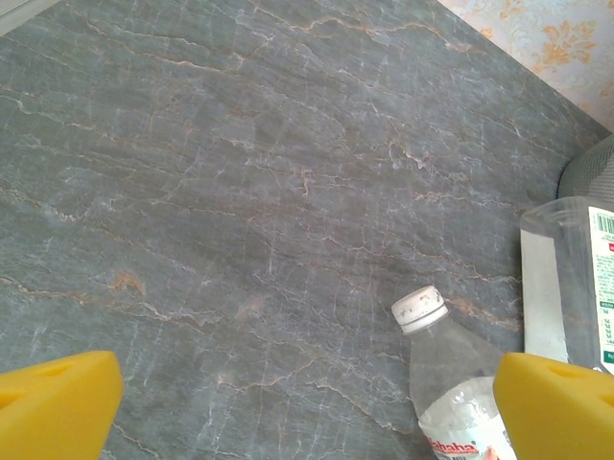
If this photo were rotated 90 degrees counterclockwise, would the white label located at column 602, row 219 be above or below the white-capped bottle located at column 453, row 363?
above
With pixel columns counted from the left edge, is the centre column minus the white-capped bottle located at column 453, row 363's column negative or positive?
negative
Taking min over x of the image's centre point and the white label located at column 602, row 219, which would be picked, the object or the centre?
the centre
